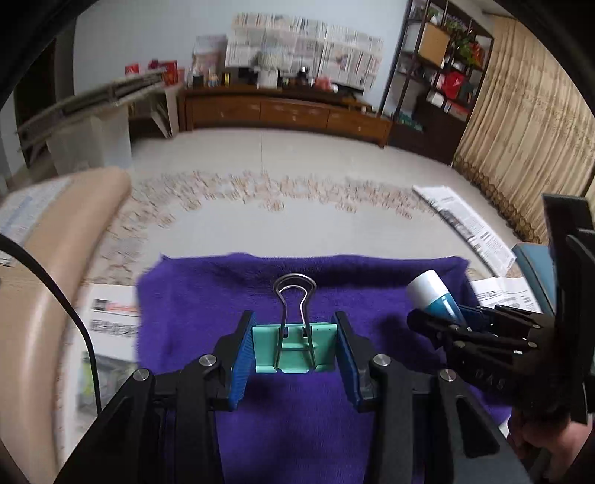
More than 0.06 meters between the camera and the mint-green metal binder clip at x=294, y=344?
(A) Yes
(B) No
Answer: A
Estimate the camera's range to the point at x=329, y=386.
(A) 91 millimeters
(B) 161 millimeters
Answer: B
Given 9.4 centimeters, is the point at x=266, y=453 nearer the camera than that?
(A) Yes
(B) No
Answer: B
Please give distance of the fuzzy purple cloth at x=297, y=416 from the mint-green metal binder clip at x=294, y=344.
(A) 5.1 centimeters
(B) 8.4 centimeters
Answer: B
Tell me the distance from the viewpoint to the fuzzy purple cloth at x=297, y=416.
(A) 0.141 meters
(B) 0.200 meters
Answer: A
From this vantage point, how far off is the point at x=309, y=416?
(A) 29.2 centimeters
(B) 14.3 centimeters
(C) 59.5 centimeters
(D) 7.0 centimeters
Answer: B
